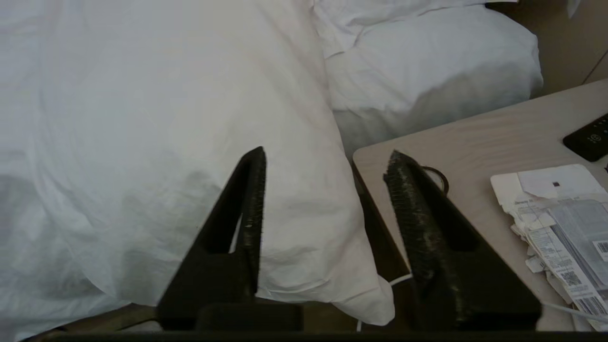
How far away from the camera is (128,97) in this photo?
1.160ft

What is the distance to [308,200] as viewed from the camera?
12.16 inches

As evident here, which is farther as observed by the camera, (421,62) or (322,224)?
(421,62)

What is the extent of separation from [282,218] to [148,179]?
0.148 metres

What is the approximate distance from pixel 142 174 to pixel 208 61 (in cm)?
14.8

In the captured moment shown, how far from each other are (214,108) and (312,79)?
0.422ft

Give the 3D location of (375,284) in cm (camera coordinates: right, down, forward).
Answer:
(7.3, 11.3, 31.0)

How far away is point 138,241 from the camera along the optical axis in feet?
1.106

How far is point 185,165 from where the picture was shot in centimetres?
31.0

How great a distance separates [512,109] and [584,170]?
14.2cm

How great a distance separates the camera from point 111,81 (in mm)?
364

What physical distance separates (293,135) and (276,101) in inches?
1.68

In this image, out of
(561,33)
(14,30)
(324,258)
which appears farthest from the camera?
(561,33)

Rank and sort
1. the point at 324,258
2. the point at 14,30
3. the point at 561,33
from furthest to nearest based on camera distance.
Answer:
the point at 561,33
the point at 14,30
the point at 324,258

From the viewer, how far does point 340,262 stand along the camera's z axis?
1.013 ft

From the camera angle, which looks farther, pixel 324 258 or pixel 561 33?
pixel 561 33

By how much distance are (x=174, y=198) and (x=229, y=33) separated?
21.0cm

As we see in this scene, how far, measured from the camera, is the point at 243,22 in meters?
0.387

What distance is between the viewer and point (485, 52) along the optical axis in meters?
0.475

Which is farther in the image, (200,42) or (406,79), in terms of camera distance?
(406,79)

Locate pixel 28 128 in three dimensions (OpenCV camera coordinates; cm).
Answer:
(-35.6, -5.7, 39.5)

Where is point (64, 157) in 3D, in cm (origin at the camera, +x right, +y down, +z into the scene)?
(-28.3, -1.8, 36.2)

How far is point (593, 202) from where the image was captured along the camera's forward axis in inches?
13.32
